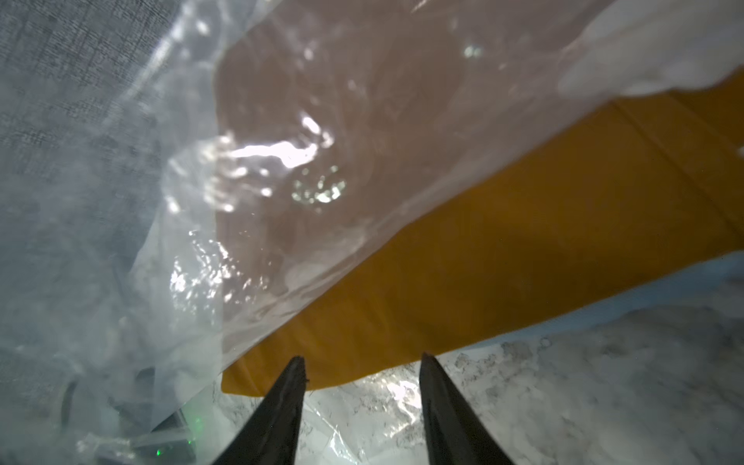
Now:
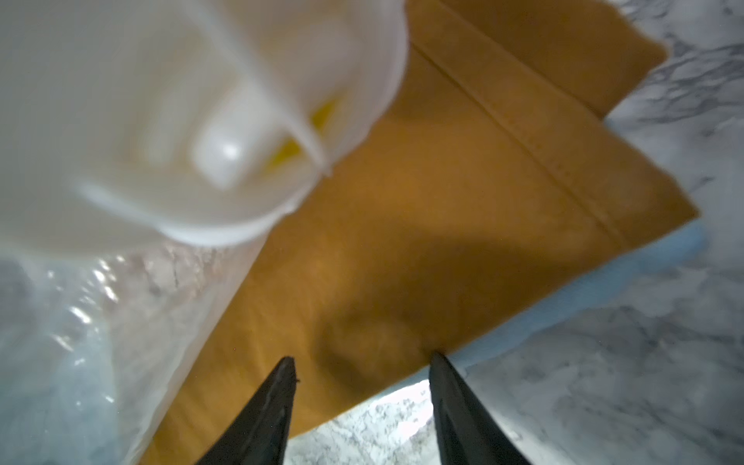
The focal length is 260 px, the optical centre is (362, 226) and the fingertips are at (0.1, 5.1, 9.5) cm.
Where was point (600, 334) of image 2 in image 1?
[681, 326]
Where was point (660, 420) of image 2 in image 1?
[725, 398]
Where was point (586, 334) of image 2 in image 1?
[668, 325]
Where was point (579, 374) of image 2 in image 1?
[656, 355]
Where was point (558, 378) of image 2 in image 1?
[636, 357]
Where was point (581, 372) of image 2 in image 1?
[659, 354]
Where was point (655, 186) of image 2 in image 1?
out of view
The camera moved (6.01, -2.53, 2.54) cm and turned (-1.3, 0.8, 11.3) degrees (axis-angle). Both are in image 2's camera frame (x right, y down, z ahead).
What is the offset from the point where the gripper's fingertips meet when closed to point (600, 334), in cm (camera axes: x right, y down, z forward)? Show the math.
Same point in image 1: (681, 326)
Lens distortion: small
Without the rotation = (681, 326) rotated by (1.3, -0.8, -11.3) degrees = (683, 255)
Disparity in x = 683 - 600 = 83 px
Pixels from centre = 683 - 362 = 321 px
Depth = (focal length · move right - pixels from centre · move ahead) / disparity = (260 · 6.01 - 321 · 2.54) / 83 = (1562.6 - 815.34) / 83 = 747.26 / 83 = 9.0 cm
Right of the camera ≈ 8.2 cm
Down from the camera ≈ 3.5 cm
From the fingertips = (right, down, depth) - fingertips = (8.2, 3.5, 9.0) - (0.1, 5.1, 9.5) = (8.1, -1.6, -0.5) cm
If I closed now, would that point be between the fingertips? no
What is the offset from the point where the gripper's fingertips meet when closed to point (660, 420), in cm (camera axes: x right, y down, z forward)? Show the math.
Same point in image 1: (725, 398)
Lens distortion: small
Without the rotation = (725, 398) rotated by (1.3, -0.8, -11.3) degrees = (736, 315)
Disparity in y = 315 - 420 = -105 px
Pixels from centre = 315 - 226 = 89 px
Depth = (focal length · move down - pixels from centre · move ahead) / disparity = (260 · (-2.53) - 89 · 2.54) / (-105) = (-657.8 - 226.06) / (-105) = -883.86 / (-105) = 8.4 cm
Right of the camera ≈ 9.6 cm
Down from the camera ≈ 5.9 cm
From the fingertips = (right, down, depth) - fingertips = (9.6, 5.9, 8.4) - (0.1, 5.1, 9.5) = (9.5, 0.8, -1.1) cm
If I closed now, would that point be between the fingertips? no
